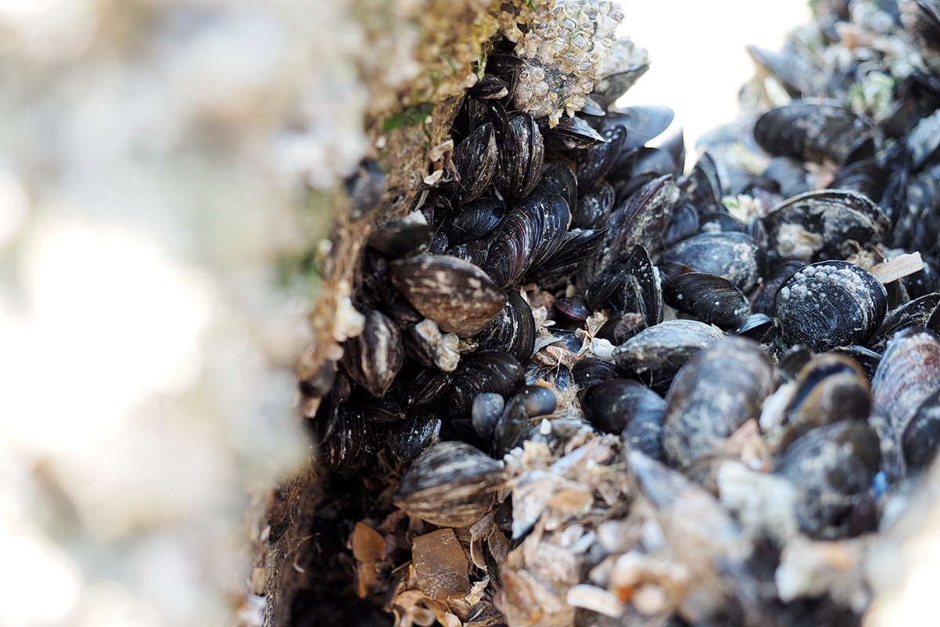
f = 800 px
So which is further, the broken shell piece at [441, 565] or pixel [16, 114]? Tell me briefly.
The more distant is the broken shell piece at [441, 565].
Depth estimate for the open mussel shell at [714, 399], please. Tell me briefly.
Around 20.1 cm.
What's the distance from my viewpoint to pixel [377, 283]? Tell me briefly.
Estimated at 22.0 cm.
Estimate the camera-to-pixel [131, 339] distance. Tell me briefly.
Depth: 16.5 cm.
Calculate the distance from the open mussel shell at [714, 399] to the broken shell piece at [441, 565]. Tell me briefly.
About 11.1 cm, straight-line.
